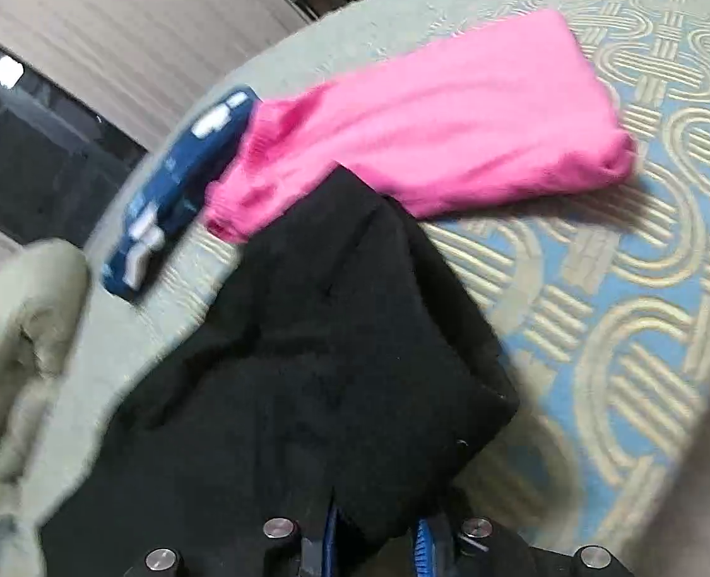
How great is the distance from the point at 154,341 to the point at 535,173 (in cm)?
36.9

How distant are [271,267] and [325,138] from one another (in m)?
0.12

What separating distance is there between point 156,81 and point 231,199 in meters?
1.96

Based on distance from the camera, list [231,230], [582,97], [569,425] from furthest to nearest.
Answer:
1. [231,230]
2. [582,97]
3. [569,425]

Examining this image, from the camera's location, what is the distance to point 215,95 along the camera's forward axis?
1.06 m

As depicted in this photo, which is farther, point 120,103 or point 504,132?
point 120,103

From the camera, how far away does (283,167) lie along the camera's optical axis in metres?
0.29

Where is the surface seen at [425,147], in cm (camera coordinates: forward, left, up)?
(20.1, -3.7, 7.8)

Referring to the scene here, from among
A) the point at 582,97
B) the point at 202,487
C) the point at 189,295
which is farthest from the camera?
the point at 189,295

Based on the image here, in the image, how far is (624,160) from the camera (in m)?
0.12

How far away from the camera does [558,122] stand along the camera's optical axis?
15.0 cm

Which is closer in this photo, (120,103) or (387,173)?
(387,173)

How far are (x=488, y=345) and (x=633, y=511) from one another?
79mm

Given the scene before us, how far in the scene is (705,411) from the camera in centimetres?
8.0

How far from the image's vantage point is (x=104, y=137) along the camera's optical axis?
5.333 ft

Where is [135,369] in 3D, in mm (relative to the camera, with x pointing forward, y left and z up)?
(370, 242, -79)

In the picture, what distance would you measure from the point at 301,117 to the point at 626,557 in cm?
35.1

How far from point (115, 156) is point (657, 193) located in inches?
86.85

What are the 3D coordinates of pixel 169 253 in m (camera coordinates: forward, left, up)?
(0.452, 0.234, 0.051)

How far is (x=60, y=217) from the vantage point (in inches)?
62.46

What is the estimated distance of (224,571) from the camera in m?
0.06

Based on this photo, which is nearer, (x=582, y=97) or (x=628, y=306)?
(x=628, y=306)

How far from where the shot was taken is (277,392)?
18.8 cm
